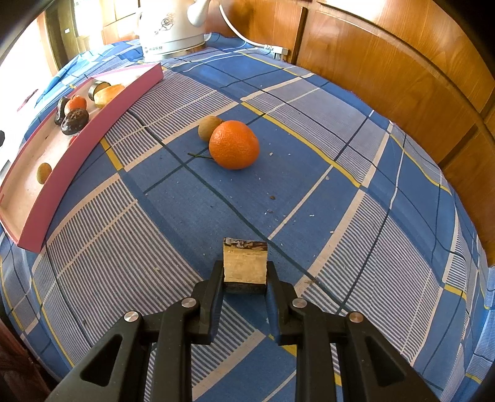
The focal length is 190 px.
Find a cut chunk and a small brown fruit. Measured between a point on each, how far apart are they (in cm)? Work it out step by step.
Cut chunk: at (245, 263), depth ≈ 10.0 cm
Small brown fruit: at (209, 127), depth ≈ 15.2 cm
Gap across the image ≈ 10.8 cm
Depth gap = 15.2 − 10.0 = 5.2 cm
Total distance = √(gap across the image² + depth gap²) = √(10.8² + 5.2²) = 12.0 cm
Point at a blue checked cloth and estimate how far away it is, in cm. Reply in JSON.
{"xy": [309, 201], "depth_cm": 15.3}
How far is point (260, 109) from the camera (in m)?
0.200
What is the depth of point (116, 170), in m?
0.146
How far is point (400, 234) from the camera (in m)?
0.146
